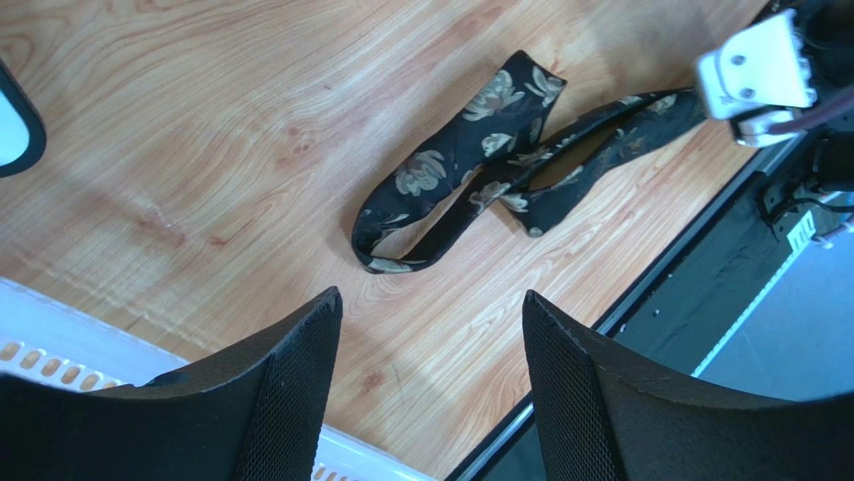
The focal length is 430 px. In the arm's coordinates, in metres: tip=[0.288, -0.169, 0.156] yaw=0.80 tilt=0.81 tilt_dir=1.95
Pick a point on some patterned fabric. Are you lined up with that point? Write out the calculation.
Patterned fabric: pixel (488, 149)
Spot straight below the gripper: (349, 244)
Error right in the image ≈ 0.092 m
Error up in the image ≈ 0.060 m
Image right, in the arm's axes = (cos(yaw), sin(yaw)) = (cos(0.80), sin(0.80)) = (0.697, 0.717)
Image up, in the arm's axes = (-sin(yaw), cos(yaw)) = (-0.717, 0.697)
Move = error right × image right + error up × image up = 0.092 × (0.697, 0.717) + 0.060 × (-0.717, 0.697) = (0.021, 0.108) m
New position = tip + move = (0.288, -0.169) + (0.021, 0.108) = (0.309, -0.061) m
Length of the move = √(0.021² + 0.108²) = 0.110 m
Lined up (within 0.02 m)? 0.110 ≥ 0.02, so no
